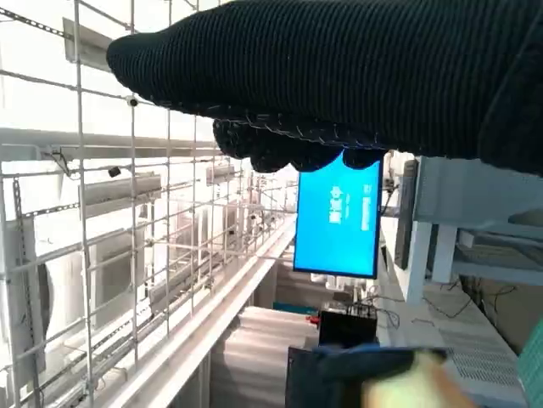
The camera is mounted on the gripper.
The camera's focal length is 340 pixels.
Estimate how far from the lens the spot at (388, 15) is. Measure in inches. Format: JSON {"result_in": 2.1}
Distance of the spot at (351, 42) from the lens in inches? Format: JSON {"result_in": 2.2}
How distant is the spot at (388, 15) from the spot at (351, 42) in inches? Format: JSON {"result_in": 0.3}
